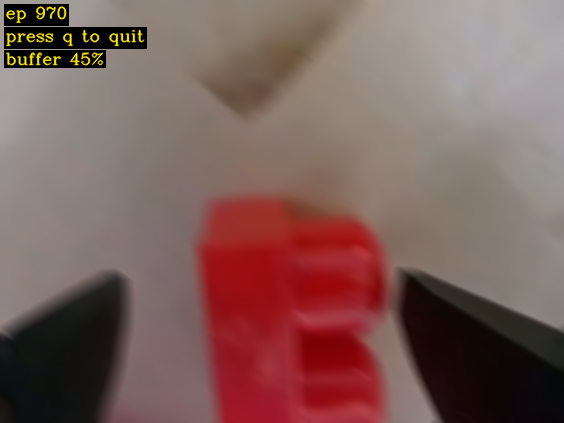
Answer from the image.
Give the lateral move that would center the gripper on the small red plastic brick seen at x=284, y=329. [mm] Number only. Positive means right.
4
